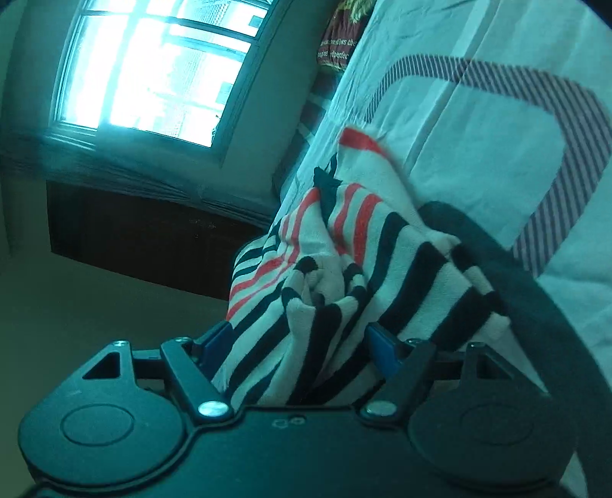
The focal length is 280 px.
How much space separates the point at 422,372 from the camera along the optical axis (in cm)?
7.1

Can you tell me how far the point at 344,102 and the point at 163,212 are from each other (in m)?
1.95

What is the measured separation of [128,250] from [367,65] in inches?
93.60

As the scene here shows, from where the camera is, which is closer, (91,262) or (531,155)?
(531,155)

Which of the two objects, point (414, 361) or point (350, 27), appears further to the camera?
point (350, 27)

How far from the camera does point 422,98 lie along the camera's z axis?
20.1cm

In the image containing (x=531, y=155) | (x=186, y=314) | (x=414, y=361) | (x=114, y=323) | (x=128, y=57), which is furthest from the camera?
(x=186, y=314)

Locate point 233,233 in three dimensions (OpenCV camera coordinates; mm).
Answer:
(-522, -225, 2166)

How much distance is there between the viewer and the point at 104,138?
4.998 feet

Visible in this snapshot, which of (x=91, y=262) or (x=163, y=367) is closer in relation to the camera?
(x=163, y=367)

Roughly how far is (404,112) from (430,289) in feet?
0.58

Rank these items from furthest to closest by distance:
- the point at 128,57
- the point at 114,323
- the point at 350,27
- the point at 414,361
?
the point at 114,323 → the point at 128,57 → the point at 350,27 → the point at 414,361

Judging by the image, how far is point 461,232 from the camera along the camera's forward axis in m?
0.15

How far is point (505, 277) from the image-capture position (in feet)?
0.40

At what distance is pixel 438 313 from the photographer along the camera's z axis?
0.13 m

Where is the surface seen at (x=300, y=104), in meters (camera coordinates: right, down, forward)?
(0.003, -1.030, 1.651)

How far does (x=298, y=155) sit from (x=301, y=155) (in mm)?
41

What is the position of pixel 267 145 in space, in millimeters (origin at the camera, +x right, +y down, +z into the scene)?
(-221, -785, 1787)

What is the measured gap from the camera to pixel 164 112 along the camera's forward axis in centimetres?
162.7

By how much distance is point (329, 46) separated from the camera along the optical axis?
3.449ft

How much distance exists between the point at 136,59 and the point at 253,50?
2.699 feet

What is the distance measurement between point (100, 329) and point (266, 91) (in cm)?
217.8

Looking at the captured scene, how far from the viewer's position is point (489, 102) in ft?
0.44
